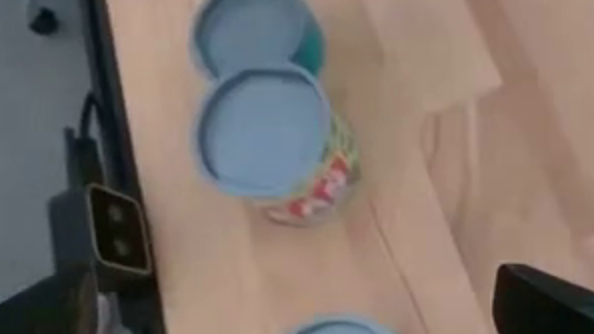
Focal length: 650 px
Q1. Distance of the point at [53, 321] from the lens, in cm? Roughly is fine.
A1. 8

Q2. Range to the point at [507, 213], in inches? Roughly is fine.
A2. 11

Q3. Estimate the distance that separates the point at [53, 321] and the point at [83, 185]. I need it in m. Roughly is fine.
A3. 0.25

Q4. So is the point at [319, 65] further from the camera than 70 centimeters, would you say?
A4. No.

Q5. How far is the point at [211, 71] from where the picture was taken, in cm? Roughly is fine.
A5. 33

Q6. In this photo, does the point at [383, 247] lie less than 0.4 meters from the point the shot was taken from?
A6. Yes.

